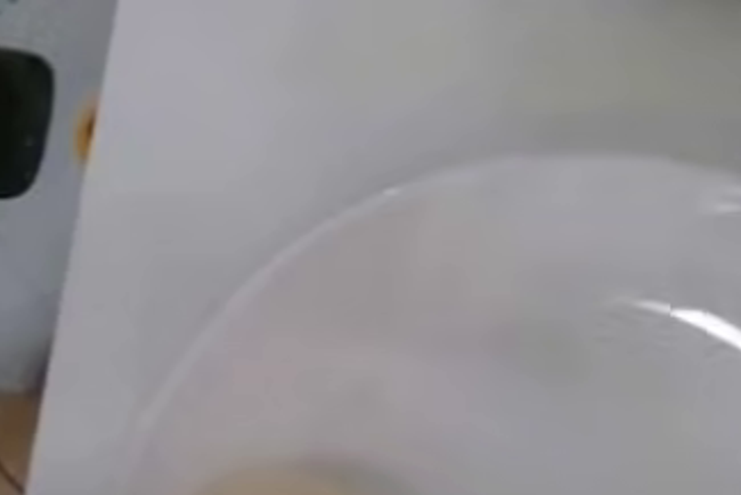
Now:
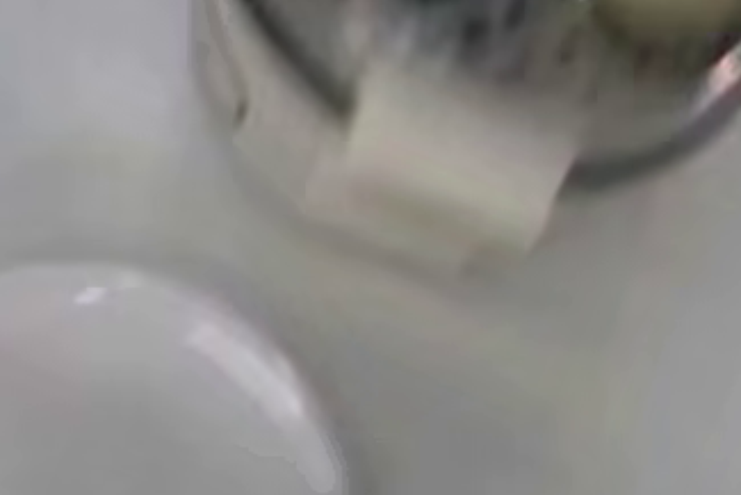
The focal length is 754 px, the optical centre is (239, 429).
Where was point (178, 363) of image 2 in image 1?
[624, 303]
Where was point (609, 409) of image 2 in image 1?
out of view
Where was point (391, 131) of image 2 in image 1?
out of view
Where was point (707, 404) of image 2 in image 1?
out of view
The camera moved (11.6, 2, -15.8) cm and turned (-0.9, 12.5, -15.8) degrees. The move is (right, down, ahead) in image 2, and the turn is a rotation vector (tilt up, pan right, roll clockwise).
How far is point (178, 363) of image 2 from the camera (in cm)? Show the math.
Same point in image 1: (624, 303)
Lens distortion: small
Corrected for the turn = (624, 303) rotated by (0.9, -12.5, 15.8) degrees = (456, 381)
Shift in x = 456 - 178 = 278 px
Pixels from centre = 456 - 239 = 217 px
Depth = (focal length * move right - pixels from centre * move ahead) / shift = (754 * 11.6 - 217 * (-15.8)) / 278 = (8746.4 - (-3428.6)) / 278 = 12175 / 278 = 43.8 cm
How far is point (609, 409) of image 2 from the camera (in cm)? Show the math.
Same point in image 1: out of view, so can't triangulate
Estimated depth ≈ 49.5 cm
